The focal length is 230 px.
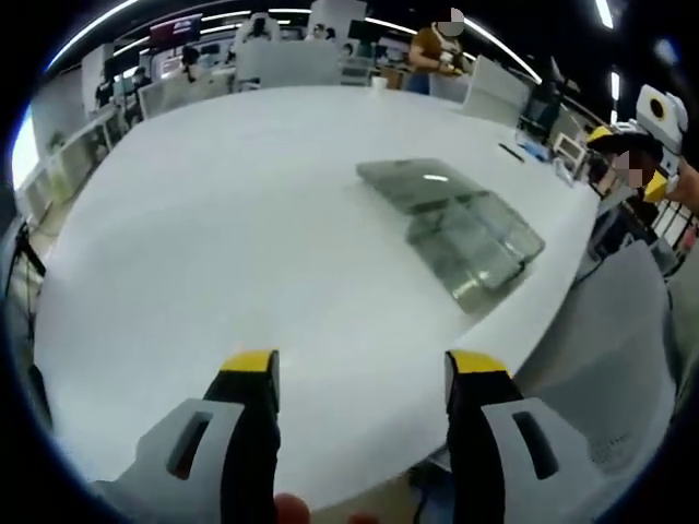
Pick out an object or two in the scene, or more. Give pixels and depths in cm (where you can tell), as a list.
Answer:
- white round table [240,240]: 22.7 cm
- clear plastic compartment box [459,224]
- pen [513,153]: 63.7 cm

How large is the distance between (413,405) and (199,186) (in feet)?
1.256

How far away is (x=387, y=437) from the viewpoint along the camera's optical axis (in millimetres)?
130

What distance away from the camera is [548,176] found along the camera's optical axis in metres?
0.639

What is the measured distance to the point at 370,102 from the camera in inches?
28.43

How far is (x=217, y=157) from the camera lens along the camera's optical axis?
0.337m

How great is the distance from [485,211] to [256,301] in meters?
0.280

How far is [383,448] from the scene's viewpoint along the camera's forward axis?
0.124 metres

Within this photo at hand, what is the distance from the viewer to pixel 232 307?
0.178m

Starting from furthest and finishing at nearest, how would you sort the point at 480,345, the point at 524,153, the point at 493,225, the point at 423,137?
the point at 524,153 → the point at 423,137 → the point at 493,225 → the point at 480,345

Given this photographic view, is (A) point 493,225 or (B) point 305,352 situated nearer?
(B) point 305,352

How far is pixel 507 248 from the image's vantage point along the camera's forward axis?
24.2cm

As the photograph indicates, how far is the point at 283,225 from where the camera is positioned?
0.250 m

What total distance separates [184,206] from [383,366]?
31.3 cm

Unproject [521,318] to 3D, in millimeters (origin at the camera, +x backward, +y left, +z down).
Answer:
(-213, -186, 74)

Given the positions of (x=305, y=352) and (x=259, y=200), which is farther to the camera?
(x=259, y=200)

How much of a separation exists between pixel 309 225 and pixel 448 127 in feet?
2.221

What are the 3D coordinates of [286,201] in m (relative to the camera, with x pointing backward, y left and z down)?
(-0.278, 0.092, -0.066)
